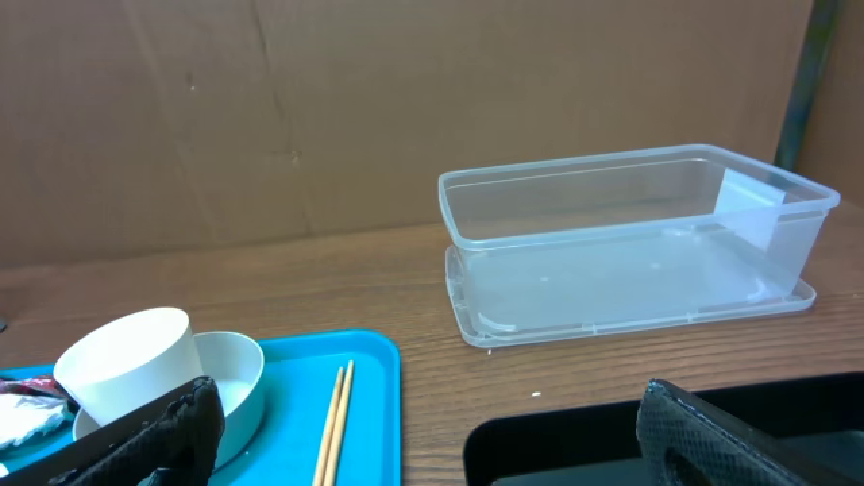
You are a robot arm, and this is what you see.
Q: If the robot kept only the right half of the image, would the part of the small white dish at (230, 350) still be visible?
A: no
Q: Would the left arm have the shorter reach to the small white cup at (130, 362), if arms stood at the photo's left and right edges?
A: yes
